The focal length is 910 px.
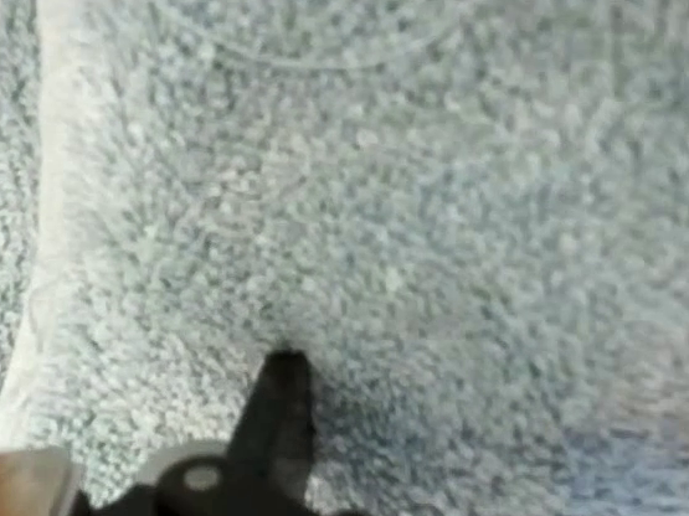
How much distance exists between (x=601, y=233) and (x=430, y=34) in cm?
3.5

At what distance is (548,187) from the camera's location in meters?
0.119

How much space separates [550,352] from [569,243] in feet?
0.058

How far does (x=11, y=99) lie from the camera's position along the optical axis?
0.508 feet

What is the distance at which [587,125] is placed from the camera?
0.115 metres

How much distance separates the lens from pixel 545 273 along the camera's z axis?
4.87 inches

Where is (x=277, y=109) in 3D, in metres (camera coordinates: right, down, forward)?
(-0.009, -0.021, 0.131)

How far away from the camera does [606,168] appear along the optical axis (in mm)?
115

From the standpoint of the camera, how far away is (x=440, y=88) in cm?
12.1

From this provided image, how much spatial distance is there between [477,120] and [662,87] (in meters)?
0.024

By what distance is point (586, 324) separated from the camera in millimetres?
124

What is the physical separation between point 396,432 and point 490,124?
0.054m

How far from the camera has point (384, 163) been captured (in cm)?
12.8

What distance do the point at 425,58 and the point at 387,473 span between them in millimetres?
69

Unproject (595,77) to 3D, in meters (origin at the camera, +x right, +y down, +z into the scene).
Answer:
(0.032, -0.023, 0.113)

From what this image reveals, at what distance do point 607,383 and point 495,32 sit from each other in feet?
0.170

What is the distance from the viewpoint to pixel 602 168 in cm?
11.5

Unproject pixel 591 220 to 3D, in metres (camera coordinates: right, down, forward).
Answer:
(0.033, -0.005, 0.118)
